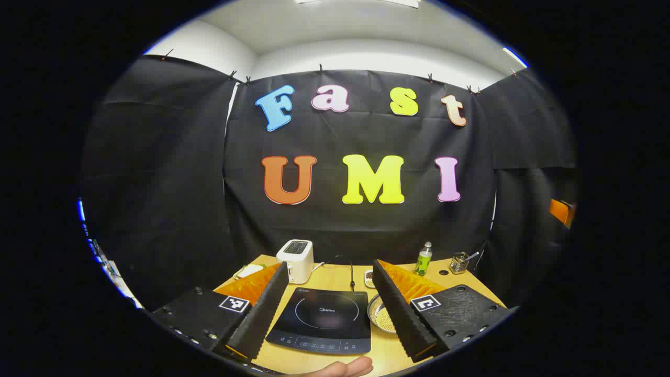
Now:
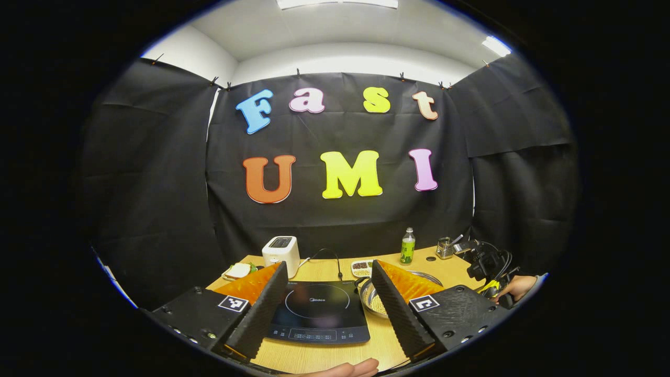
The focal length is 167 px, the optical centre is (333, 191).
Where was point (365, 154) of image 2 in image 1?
[389, 159]
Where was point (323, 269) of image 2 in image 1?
[336, 277]
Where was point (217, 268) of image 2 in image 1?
[229, 269]
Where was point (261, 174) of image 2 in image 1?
[281, 174]
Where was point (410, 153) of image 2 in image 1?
[436, 160]
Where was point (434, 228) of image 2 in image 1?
[452, 241]
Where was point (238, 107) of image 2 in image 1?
[258, 102]
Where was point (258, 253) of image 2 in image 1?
[272, 256]
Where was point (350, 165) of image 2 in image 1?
[374, 170]
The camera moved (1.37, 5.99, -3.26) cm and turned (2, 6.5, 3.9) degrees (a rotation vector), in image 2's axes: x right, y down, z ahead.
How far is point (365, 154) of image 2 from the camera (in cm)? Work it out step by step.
Same point in image 1: (389, 159)
Lens distortion: too large to triangulate
Depth ≈ 95.1 cm
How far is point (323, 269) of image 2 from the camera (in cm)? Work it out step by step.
Same point in image 1: (336, 277)
Lens distortion: too large to triangulate
Depth ≈ 68.8 cm
